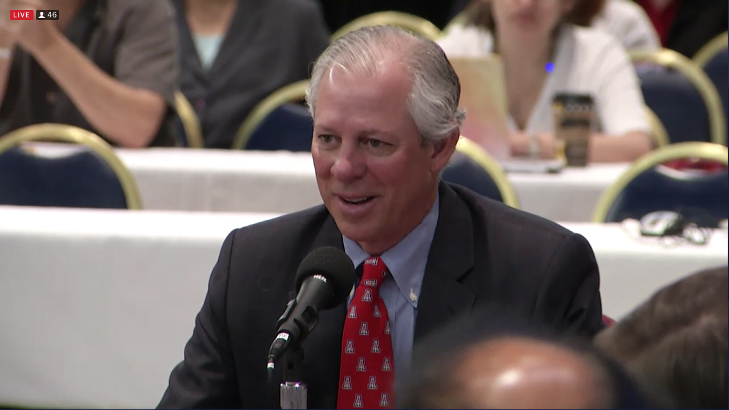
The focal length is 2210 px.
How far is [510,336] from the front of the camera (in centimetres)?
146

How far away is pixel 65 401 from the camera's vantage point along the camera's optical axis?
4.73 meters

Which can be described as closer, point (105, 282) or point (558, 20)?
point (105, 282)

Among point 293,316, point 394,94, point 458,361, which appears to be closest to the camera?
point 458,361

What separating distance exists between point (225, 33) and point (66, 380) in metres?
4.68

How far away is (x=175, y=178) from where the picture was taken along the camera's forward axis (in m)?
7.12

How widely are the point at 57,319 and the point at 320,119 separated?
1.44 m

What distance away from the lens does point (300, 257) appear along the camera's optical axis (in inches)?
140

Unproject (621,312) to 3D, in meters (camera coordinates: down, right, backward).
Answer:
(0.21, 0.51, -4.41)

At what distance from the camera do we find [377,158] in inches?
134

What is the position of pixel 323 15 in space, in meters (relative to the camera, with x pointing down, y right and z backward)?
(-1.32, -0.28, -15.33)

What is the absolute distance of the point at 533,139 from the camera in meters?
7.37

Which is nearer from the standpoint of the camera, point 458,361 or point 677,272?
point 458,361

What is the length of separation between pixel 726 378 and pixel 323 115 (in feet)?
5.99

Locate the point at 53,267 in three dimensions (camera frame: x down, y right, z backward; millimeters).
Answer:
(133, -659, -4668)

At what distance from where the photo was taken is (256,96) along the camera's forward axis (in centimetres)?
917

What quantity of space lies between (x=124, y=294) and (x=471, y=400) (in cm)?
331

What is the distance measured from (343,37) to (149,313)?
1.26m

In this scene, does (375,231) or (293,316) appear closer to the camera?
(293,316)

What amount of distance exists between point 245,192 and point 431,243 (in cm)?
355

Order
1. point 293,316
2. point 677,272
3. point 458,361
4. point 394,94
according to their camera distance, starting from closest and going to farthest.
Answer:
1. point 458,361
2. point 293,316
3. point 394,94
4. point 677,272

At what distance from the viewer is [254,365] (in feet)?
11.4

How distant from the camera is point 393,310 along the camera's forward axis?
3.45m
